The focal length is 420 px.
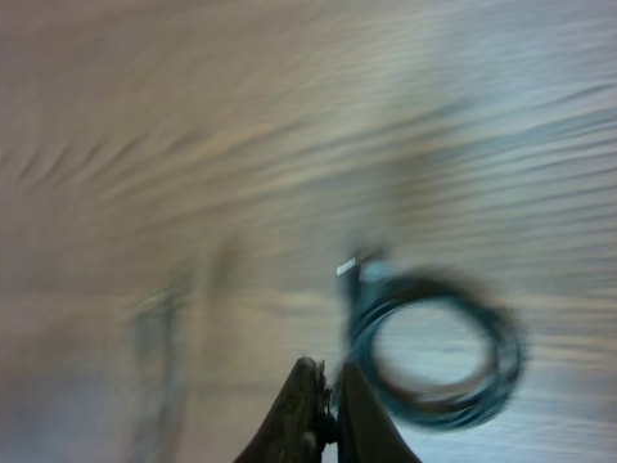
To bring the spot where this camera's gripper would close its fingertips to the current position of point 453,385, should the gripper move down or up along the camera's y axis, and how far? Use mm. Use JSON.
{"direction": "down", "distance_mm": 70}

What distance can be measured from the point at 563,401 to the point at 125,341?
0.330 meters

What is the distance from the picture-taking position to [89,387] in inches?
14.76

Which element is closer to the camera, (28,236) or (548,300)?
(548,300)

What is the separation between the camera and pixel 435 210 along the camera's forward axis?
261 mm

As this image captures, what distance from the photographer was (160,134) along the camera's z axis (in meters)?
0.309

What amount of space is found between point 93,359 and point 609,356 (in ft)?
1.282

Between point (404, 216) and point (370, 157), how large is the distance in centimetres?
4.4

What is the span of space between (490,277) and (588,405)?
0.343ft

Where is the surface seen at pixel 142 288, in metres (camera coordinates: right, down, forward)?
(-0.131, 0.045, 0.339)

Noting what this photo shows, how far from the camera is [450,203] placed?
257mm

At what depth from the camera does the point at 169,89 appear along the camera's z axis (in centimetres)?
30.0

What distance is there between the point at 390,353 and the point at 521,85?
7.47 inches

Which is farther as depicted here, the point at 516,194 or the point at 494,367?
the point at 494,367

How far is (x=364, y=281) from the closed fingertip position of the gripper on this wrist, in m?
0.190

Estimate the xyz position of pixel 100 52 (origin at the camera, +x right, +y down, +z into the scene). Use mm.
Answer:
(-150, -130, 311)

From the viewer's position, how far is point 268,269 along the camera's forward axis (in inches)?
11.93

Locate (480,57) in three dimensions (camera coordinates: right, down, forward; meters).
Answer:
(0.101, -0.102, 0.237)

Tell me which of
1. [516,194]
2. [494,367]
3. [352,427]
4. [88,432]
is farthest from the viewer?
[88,432]

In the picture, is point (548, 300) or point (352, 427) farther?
point (548, 300)

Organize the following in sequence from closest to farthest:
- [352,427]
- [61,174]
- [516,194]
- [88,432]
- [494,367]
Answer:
[352,427] < [516,194] < [494,367] < [61,174] < [88,432]

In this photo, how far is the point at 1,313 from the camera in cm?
38.8

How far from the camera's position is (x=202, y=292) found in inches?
12.71

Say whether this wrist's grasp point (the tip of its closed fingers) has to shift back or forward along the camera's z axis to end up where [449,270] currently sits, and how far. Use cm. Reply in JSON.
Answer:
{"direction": "forward", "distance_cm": 17.0}

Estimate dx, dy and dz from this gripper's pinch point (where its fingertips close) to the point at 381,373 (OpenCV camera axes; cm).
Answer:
(4.5, 6.6, 19.7)

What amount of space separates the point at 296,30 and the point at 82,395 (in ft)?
1.150

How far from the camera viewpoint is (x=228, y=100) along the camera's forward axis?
28.8 cm
